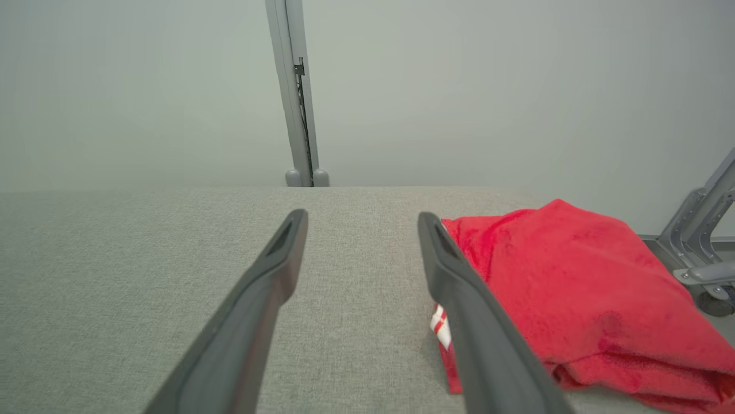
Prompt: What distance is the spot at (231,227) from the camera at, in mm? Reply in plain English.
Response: Its depth is about 342 mm.

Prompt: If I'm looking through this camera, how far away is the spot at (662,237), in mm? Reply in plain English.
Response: It's roughly 757 mm from the lens.

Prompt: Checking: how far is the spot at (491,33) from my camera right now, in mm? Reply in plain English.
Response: Roughly 535 mm from the viewpoint.

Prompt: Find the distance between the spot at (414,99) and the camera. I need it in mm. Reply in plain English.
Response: 612 mm or so.

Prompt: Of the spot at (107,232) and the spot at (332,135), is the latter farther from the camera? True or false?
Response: True

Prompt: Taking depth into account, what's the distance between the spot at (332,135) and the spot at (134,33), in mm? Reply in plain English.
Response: 455 mm or so.

